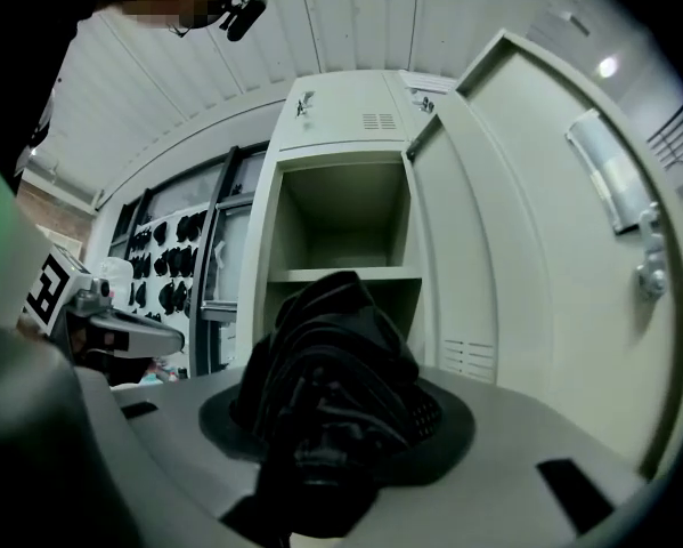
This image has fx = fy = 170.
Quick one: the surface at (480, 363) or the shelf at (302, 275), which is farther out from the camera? The shelf at (302, 275)
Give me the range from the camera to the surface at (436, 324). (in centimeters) 21.5 centimeters
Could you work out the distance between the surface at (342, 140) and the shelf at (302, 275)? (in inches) 10.6 inches
